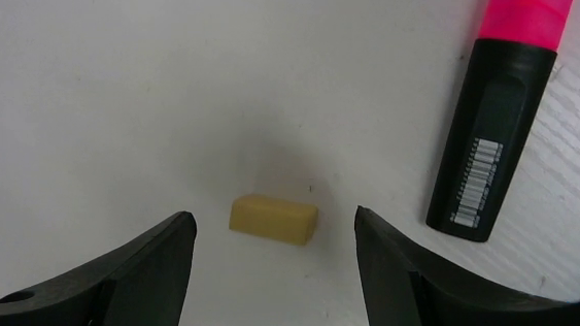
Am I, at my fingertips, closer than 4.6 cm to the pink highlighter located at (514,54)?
No.

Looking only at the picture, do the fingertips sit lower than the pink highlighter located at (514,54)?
Yes.

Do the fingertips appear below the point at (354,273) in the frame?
No.

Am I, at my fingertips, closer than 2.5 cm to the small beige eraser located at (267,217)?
Yes.

